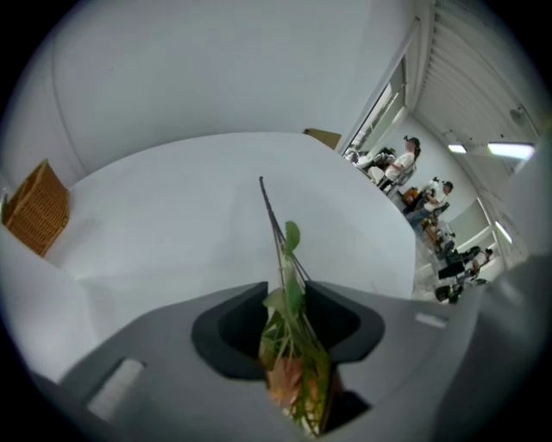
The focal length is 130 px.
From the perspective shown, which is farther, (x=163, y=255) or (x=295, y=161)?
(x=295, y=161)

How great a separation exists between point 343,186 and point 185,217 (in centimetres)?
35.4

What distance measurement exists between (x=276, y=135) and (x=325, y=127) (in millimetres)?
726

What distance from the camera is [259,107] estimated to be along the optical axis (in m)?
0.446

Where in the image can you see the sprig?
[289,345]

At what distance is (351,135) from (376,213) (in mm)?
1501

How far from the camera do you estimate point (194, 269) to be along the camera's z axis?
0.137 m

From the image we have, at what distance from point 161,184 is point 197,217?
0.113 m

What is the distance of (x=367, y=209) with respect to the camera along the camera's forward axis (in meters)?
0.299

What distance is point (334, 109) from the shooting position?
740 millimetres

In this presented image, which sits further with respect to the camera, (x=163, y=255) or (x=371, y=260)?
(x=371, y=260)

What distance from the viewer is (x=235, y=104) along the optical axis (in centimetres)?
37.9

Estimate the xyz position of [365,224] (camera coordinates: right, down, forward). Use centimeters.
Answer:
(18.9, 0.8, 26.3)

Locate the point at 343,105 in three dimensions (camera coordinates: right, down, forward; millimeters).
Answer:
(498, -918, 770)

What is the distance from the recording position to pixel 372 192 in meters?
0.361

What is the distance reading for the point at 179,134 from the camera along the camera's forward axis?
330 mm

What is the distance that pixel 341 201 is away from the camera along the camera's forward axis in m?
0.281
